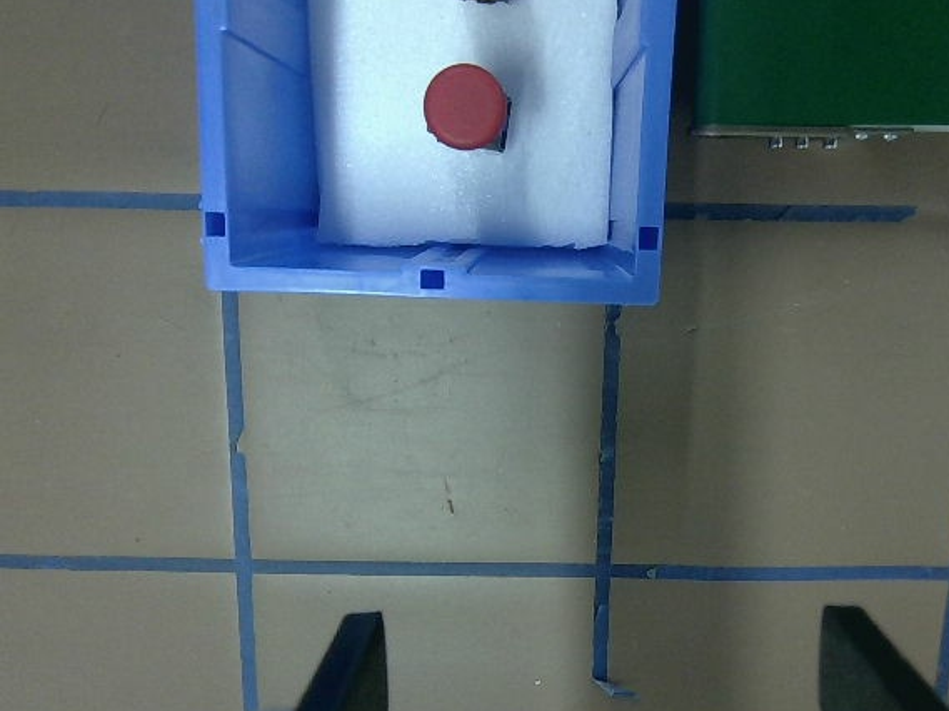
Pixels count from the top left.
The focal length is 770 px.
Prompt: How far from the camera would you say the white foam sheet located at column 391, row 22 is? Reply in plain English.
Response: Approximately 41.9 cm.

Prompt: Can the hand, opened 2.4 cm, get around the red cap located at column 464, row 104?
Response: no

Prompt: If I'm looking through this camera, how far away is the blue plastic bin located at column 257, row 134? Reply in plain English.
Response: I'd say 36.0 cm.

